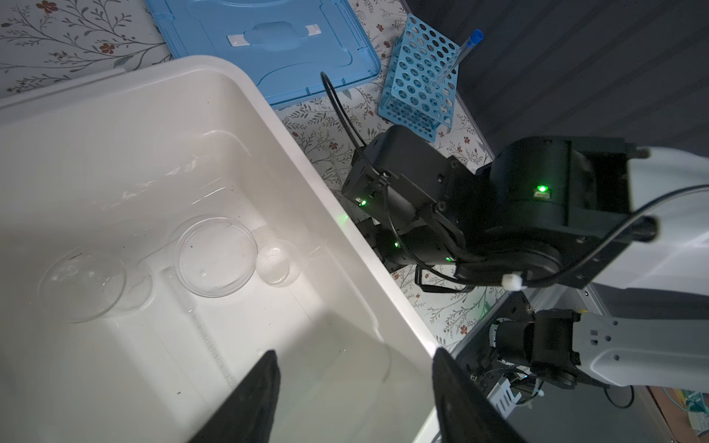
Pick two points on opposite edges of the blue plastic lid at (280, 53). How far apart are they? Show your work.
Physical span ≈ 34.3 cm
Edge pixels: (172, 53), (376, 53)
Span in pixels = 376 - 172 = 204 px
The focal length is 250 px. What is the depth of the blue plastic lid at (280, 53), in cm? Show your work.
Depth = focal length × physical span / span in pixels = 250 × 34.3 / 204 = 42.0 cm
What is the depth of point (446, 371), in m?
0.081
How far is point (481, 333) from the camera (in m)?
0.425
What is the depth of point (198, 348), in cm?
28.4
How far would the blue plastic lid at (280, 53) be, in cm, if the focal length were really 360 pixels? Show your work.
Depth = focal length × physical span / span in pixels = 360 × 34.3 / 204 = 60.5 cm
